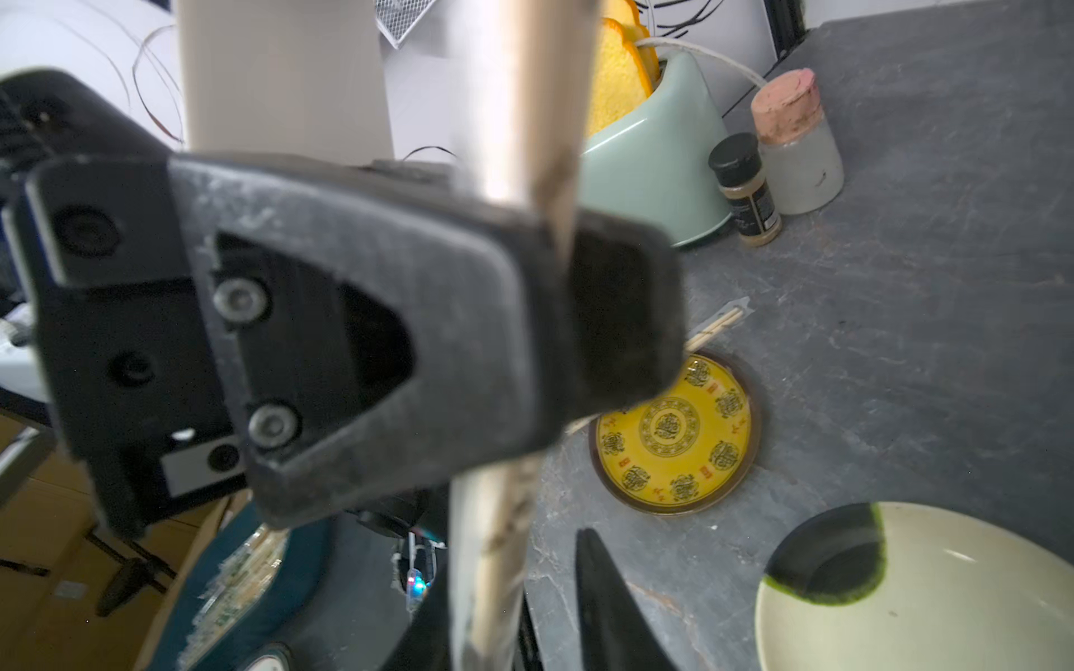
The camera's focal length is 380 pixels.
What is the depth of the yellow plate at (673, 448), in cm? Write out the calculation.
Actual size ≈ 13.7 cm
Opposite edges: (610, 490), (750, 396)
Size in the image = √((750 - 610)² + (490 - 396)²) = 169 px
Depth = focal length · actual size / size in the image = 380 · 13.7 / 169 = 30.8 cm
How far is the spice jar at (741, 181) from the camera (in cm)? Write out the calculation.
Actual size ≈ 10.9 cm
Opposite edges: (728, 136), (761, 245)
Size in the image = √((761 - 728)² + (245 - 136)²) = 114 px
Depth = focal length · actual size / size in the image = 380 · 10.9 / 114 = 36.3 cm
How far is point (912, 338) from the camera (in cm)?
26.8
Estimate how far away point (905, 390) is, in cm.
25.4
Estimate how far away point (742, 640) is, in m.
0.238
